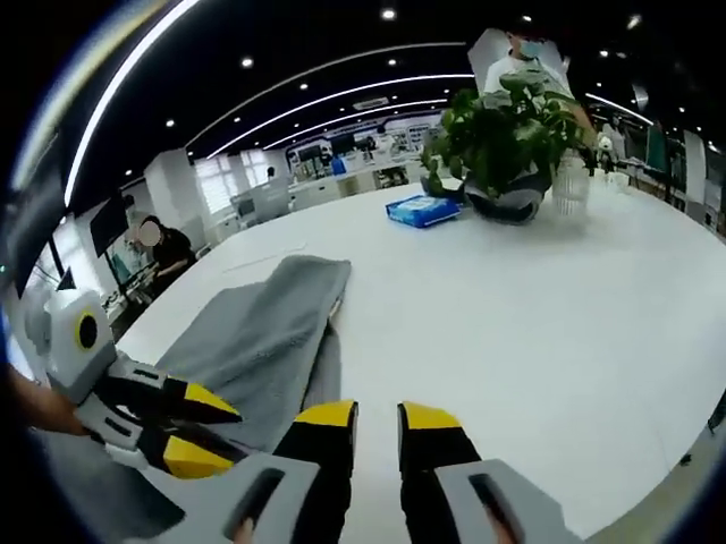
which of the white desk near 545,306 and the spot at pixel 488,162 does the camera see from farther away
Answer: The spot at pixel 488,162, by depth.
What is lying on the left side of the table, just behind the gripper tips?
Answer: It is a grey cloth, partly folded.
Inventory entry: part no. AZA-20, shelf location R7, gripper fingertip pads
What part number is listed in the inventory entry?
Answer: AZA-20
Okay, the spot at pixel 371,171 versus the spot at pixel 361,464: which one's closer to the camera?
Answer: Pretty sure it's the spot at pixel 361,464.
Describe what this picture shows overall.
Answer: A wide, fisheye view looks across a white table in an open office with a dark ceiling and strip lights. Grippers with yellow tips are in the foreground, near a folded grey cloth, and a leafy plant and a blue packet sit farther back on the table. A few people are in the room, including one in a face mask behind the plant.
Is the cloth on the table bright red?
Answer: No, the cloth is grey.
